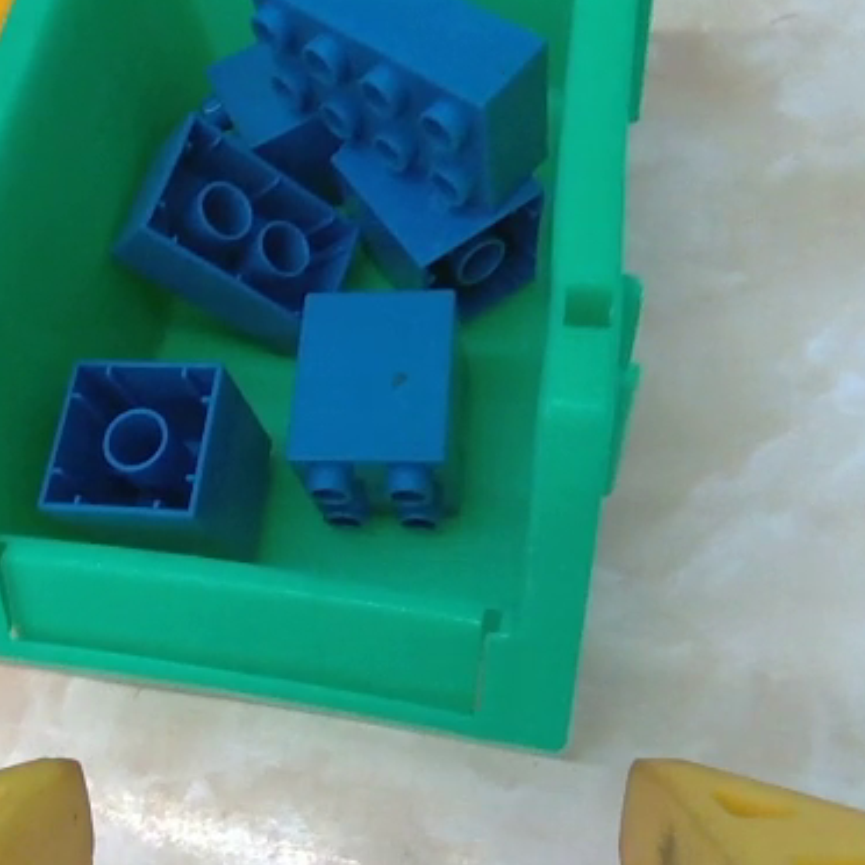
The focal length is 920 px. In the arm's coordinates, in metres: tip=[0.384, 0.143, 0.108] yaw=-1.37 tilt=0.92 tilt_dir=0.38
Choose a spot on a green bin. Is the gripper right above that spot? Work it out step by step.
Green bin: at (259, 615)
Where the gripper would land: (465, 849)
Gap right in the image ≈ -0.028 m
Gap up in the image ≈ 0.036 m
Image right, in the arm's axes = (cos(yaw), sin(yaw)) = (cos(-1.37), sin(-1.37)) = (0.199, -0.980)
Image up, in the arm's axes = (-sin(yaw), cos(yaw)) = (0.980, 0.199)
Move = gap right * image right + gap up * image up = -0.028 * (0.199, -0.980) + 0.036 * (0.980, 0.199) = (0.030, 0.035) m
Goal = tip + move = (0.384, 0.143) + (0.030, 0.035) = (0.414, 0.178) m
Length of the move = sqrt(0.030^2 + 0.035^2) = 0.046 m
Lined up (within 0.02 m)? 0.046 >= 0.02, so no
